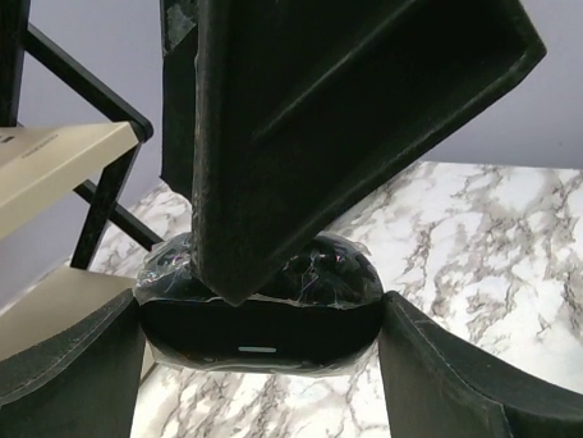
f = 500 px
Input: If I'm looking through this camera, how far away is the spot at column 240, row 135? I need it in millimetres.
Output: Maybe 97 mm.
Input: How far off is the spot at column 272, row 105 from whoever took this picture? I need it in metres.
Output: Maybe 0.097 m.
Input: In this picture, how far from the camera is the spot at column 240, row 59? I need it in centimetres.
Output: Roughly 9.2 cm.
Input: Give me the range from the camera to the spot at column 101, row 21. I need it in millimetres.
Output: Depth: 777 mm.
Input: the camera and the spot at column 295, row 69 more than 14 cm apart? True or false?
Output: False
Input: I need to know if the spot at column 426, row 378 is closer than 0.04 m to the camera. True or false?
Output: False
